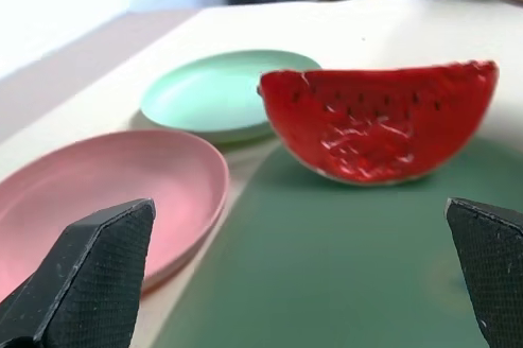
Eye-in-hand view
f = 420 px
Question: Next: overall length of the wedge at (379, 120).
Answer: 13.7 cm

